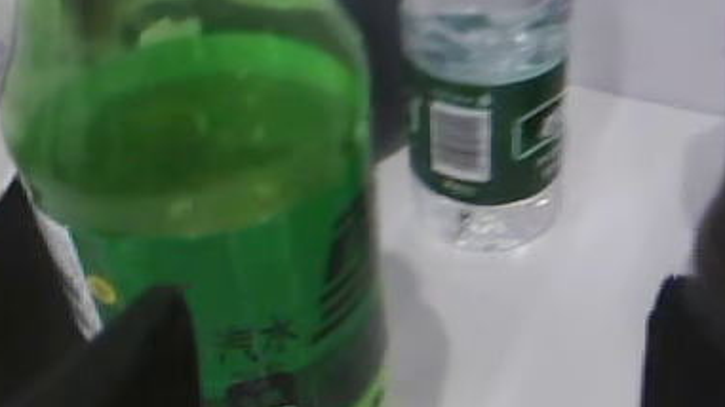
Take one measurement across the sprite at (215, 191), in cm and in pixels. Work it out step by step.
Real span ≈ 5.2 cm
Edges: (38, 208), (370, 178)
Span in pixels = √((370 − 38)² + (208 − 178)²) = 333 px
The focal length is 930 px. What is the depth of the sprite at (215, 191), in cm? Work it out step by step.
Depth = focal length × real span / span in pixels = 930 × 5.2 / 333 = 14.5 cm
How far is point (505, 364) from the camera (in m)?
0.300
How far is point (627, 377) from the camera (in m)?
0.295
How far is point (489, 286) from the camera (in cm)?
32.6
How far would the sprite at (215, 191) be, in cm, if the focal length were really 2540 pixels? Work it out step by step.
Depth = focal length × real span / span in pixels = 2540 × 5.2 / 333 = 39.7 cm
